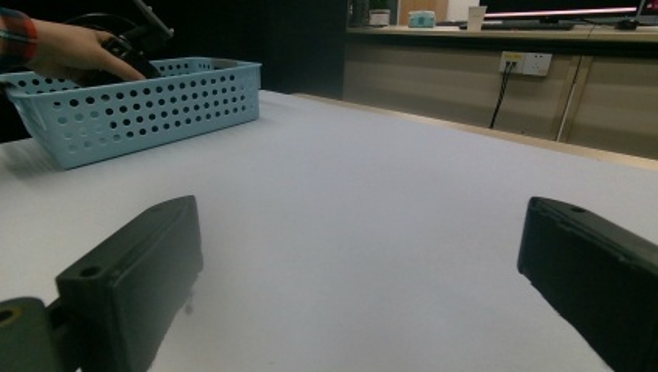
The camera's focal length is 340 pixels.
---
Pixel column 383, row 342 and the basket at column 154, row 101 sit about thirty-eight centimetres from each other.
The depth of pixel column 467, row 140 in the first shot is forty-three centimetres.
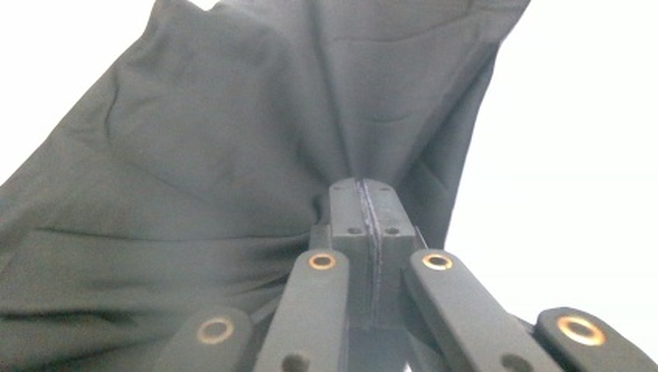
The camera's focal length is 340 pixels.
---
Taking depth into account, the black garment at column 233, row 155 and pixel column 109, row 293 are nine centimetres apart.
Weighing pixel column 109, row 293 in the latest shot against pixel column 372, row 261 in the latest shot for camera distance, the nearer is pixel column 372, row 261 in the latest shot.
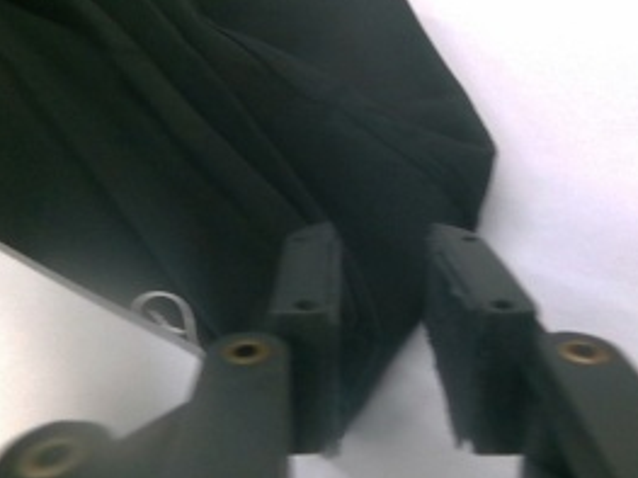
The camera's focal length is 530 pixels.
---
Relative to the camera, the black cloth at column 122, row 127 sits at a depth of seventeen centimetres.
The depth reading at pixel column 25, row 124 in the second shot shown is twenty-one centimetres.
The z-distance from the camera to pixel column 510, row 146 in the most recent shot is eighteen centimetres.
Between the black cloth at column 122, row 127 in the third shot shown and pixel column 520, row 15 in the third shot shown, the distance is seventeen centimetres.
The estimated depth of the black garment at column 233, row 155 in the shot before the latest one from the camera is eighteen centimetres.
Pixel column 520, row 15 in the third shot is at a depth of twenty-two centimetres.
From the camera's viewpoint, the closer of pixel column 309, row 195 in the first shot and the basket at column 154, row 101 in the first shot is pixel column 309, row 195 in the first shot.
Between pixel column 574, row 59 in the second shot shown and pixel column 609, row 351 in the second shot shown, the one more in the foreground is pixel column 609, row 351 in the second shot shown.
